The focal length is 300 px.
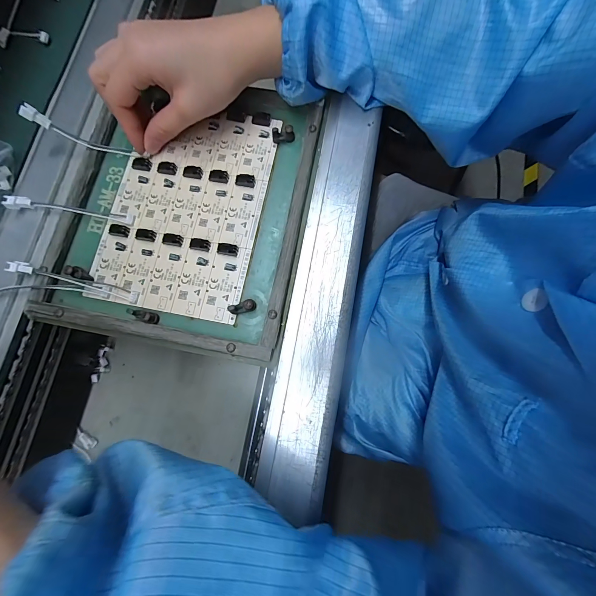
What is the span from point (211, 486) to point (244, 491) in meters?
0.018

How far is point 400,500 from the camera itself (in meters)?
0.975

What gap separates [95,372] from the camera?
33.2 cm

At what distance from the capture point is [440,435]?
0.848 ft

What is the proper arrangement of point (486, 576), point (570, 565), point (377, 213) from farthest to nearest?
point (377, 213) > point (486, 576) > point (570, 565)

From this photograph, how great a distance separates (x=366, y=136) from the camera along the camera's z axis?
0.262 metres

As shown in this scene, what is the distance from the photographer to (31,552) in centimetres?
10.0

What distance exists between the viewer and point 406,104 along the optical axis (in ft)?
0.830

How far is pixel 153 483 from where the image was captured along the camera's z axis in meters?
0.147

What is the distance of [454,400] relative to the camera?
0.285m

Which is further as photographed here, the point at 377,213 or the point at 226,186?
the point at 377,213

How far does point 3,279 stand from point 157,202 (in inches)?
5.44

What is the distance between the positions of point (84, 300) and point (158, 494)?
0.178m

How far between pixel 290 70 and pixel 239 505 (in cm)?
29.0

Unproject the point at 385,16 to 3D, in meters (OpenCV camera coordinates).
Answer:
(0.065, -0.209, 0.219)

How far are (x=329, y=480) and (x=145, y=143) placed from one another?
42.26 inches

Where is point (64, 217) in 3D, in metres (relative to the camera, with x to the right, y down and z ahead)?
(-0.199, -0.068, 0.251)

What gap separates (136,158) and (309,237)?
17.5 centimetres

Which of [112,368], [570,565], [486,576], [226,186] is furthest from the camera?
[112,368]

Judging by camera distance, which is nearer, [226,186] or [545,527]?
[545,527]

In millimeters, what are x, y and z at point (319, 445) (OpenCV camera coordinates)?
(15, 104, 209)

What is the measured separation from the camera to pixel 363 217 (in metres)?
0.247

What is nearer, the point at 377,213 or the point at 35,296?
the point at 35,296
